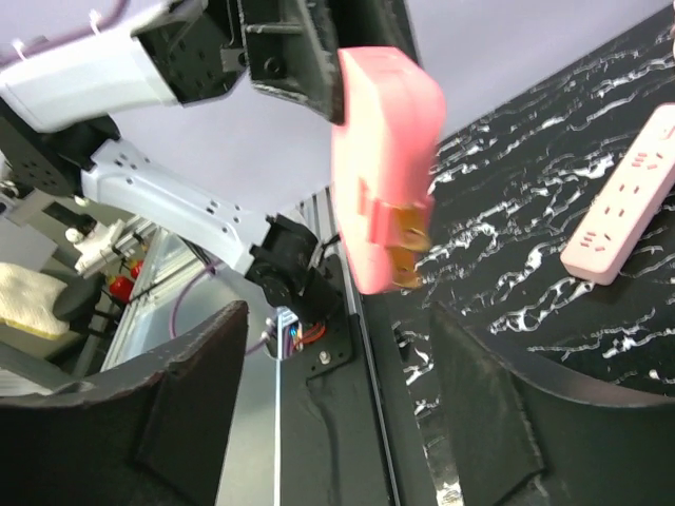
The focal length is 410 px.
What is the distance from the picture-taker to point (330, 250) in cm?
65.8

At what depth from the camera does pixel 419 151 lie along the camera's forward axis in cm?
9.6

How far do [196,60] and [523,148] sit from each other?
1.481 ft

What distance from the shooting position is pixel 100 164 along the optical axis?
0.418 m

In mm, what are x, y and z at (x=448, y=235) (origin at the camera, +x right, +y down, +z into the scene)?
(139, -28, 535)

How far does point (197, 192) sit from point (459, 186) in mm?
354

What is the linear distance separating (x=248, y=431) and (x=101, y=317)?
2.385 m

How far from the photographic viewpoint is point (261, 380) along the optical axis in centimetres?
11.0

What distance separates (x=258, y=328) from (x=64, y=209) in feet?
4.449

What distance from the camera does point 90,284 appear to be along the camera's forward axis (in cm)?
200.0

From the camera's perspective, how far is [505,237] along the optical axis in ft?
1.579

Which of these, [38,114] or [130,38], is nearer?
[130,38]

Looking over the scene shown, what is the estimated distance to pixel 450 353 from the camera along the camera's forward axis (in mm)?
95

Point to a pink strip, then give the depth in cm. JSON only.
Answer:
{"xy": [622, 207], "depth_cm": 38.2}

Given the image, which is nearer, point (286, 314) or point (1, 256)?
point (286, 314)

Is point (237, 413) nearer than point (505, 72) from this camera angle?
Yes

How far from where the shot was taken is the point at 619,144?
47.6cm

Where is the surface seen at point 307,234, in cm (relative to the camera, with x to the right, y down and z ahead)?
(-4.1, -2.7, 49.5)
